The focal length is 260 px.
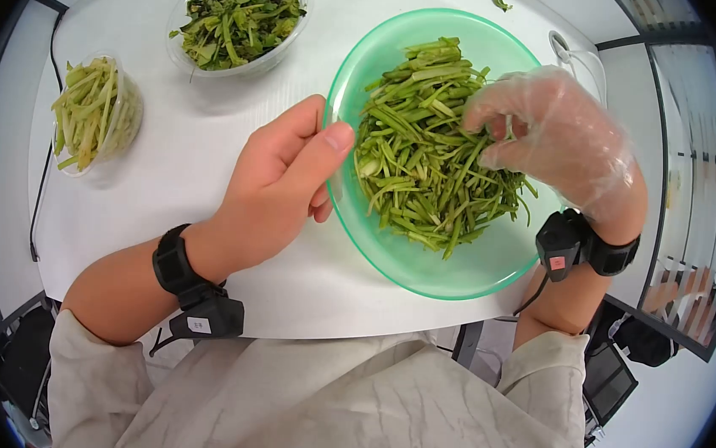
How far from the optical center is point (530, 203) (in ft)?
0.735

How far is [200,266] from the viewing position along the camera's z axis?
16.2 cm

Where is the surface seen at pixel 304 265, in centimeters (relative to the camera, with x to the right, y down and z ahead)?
(-5.1, 3.9, 24.2)

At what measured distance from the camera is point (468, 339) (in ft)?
1.357

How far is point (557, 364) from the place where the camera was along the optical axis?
0.181m

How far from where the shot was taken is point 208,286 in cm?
17.8

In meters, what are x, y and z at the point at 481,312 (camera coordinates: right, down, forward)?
(0.160, 0.114, 0.297)

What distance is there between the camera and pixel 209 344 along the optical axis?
24.8 cm

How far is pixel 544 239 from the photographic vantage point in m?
0.153

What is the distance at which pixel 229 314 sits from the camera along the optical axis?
17.0cm

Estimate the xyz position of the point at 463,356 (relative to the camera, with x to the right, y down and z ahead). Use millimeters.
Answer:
(202, 253, 421)

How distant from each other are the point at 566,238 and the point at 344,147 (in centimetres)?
16.7

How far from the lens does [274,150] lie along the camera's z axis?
14.6 centimetres
